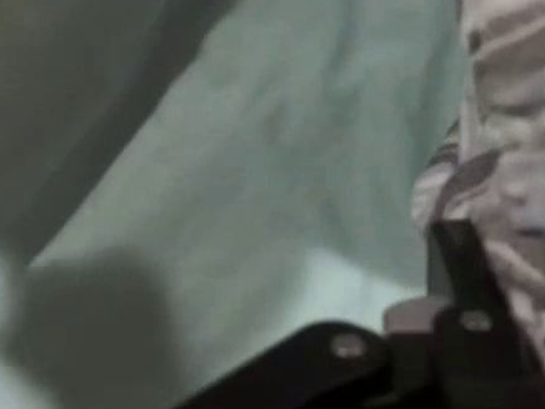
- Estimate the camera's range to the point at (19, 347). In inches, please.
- approximately 19.2 inches
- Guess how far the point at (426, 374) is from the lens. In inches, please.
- approximately 4.7 inches
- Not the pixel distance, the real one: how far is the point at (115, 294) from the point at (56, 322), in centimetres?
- approximately 3.5 centimetres
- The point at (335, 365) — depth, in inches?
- approximately 4.5 inches
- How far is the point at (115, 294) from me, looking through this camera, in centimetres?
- approximately 47.6 centimetres
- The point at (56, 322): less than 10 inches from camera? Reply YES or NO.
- NO
